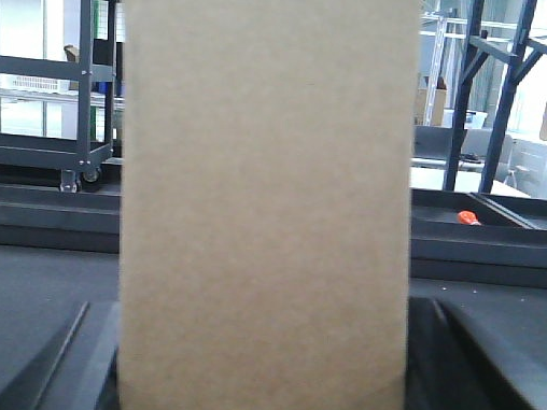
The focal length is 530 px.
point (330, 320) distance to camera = 3.7 inches.
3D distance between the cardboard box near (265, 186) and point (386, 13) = 1.4 inches.
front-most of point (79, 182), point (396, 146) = Point (396, 146).
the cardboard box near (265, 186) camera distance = 3.7 inches.
